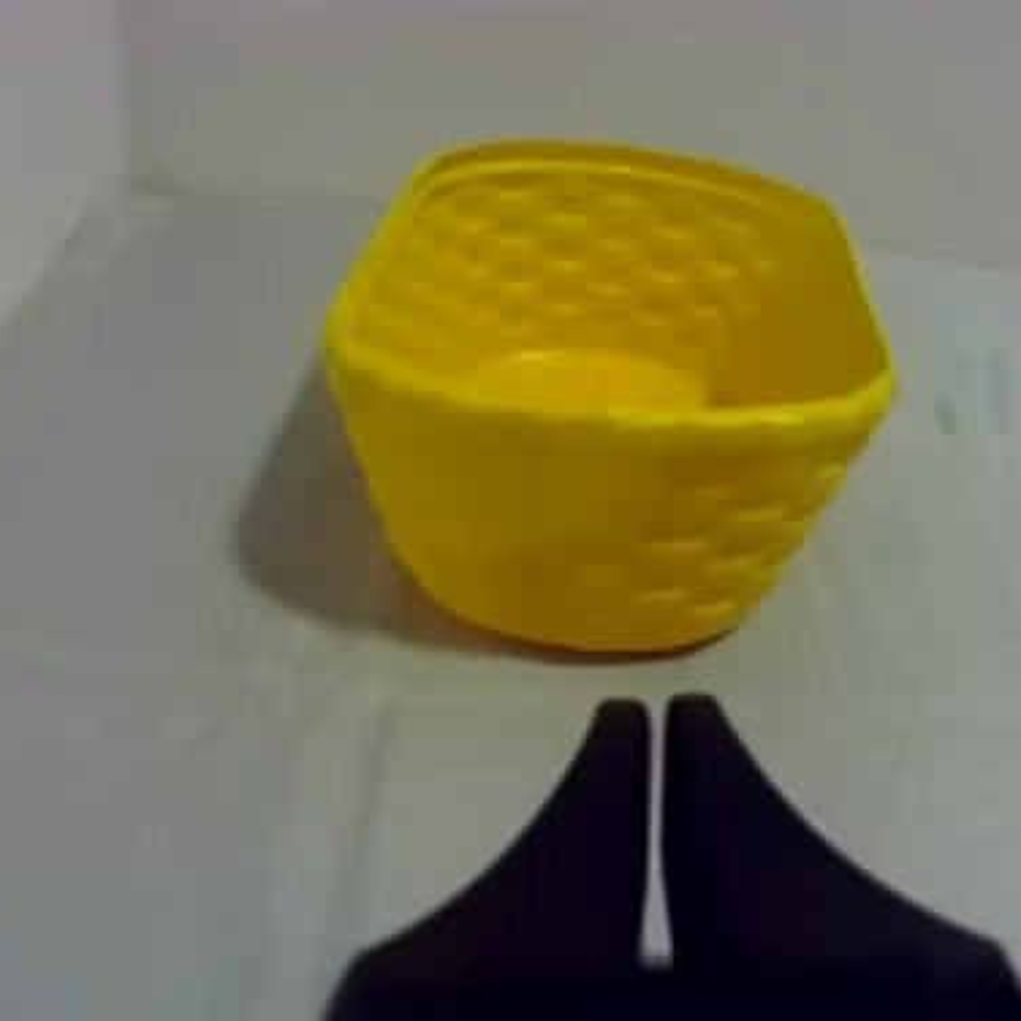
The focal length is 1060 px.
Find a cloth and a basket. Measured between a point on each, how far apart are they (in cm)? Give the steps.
Cloth: pixel (131, 753), depth ≈ 32.5 cm
Basket: pixel (606, 359), depth ≈ 53.6 cm
Gap across the image ≈ 22.7 cm
Depth gap = 53.6 − 32.5 = 21.1 cm
Straight-line distance = √(gap across the image² + depth gap²) = √(22.7² + 21.1²) = 31.0 cm
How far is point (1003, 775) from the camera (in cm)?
35.6
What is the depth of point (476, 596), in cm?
37.0
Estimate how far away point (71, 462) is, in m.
0.440
